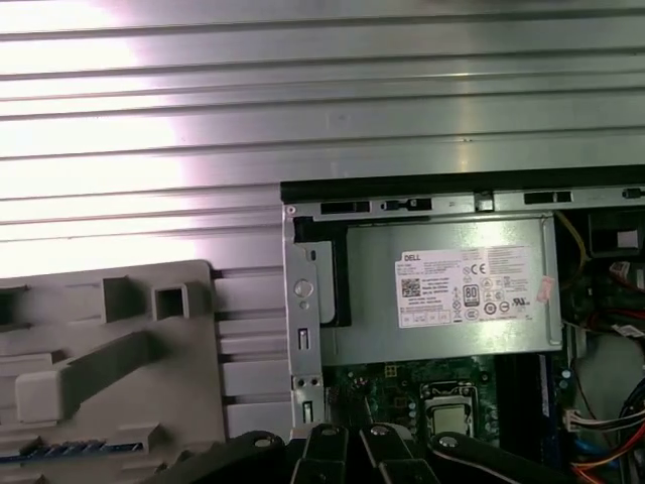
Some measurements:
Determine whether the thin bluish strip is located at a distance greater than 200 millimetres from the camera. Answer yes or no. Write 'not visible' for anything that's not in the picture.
Yes
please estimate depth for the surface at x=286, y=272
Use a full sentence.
The camera depth at the surface at x=286, y=272 is 209 millimetres.
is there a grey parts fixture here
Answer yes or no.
Yes
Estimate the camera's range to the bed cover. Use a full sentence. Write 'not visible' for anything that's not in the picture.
not visible
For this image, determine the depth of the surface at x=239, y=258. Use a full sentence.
The camera depth at the surface at x=239, y=258 is 379 millimetres.
